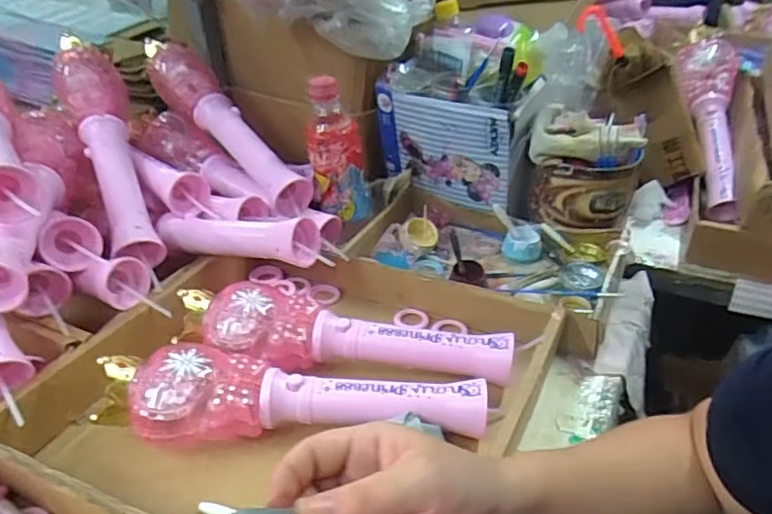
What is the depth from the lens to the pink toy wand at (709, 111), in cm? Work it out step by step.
Opposite edges: (712, 35), (705, 217)
Real span across the view ≈ 26.1 cm
Span in the image = √((712 - 705)² + (217 - 35)²) = 182 px
Focal length ≈ 570 px
Distance from the camera = focal length · real span / span in the image = 570 · 26.1 / 182 = 81.7 cm
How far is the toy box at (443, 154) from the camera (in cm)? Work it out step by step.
Opposite edges: (382, 147), (511, 147)
Real span across the view ≈ 15.9 cm
Span in the image = 511 - 382 = 129 px
Distance from the camera = focal length · real span / span in the image = 570 · 15.9 / 129 = 70.3 cm
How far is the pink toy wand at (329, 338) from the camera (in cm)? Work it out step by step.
Opposite edges: (206, 310), (509, 377)
Real span across the view ≈ 28.7 cm
Span in the image = √((509 - 206)² + (377 - 310)²) = 310 px
Distance from the camera = focal length · real span / span in the image = 570 · 28.7 / 310 = 52.8 cm
